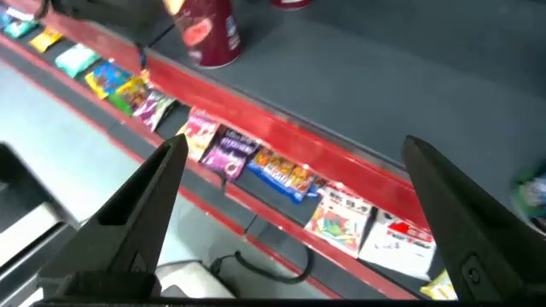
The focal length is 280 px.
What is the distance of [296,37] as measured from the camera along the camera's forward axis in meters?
0.34

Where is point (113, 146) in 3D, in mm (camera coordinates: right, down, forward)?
(-774, -45, 1401)

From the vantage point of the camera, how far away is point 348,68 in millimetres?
308

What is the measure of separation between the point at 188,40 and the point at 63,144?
1519 mm

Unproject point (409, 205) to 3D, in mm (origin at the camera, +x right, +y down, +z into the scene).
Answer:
(122, 44, 248)

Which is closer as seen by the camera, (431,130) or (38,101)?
(431,130)

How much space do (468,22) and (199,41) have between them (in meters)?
0.31

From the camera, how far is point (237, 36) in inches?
12.25

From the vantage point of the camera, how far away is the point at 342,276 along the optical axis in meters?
0.94

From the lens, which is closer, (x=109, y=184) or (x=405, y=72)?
(x=405, y=72)

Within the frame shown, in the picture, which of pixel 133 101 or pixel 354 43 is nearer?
pixel 354 43

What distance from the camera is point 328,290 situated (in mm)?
938

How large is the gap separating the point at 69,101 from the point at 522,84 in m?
1.75

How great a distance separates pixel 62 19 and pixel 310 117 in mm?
432

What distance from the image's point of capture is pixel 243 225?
1060 millimetres

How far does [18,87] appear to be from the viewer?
167.2 cm

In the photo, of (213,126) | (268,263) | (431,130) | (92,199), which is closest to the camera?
(431,130)

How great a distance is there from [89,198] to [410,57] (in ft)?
4.73

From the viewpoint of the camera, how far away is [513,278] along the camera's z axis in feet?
0.21

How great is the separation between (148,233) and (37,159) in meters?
1.77

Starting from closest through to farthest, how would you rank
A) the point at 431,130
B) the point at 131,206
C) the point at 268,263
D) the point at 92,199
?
1. the point at 131,206
2. the point at 431,130
3. the point at 268,263
4. the point at 92,199

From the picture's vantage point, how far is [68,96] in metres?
1.47

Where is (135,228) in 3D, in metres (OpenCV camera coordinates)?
(-0.036, 0.020, 0.076)
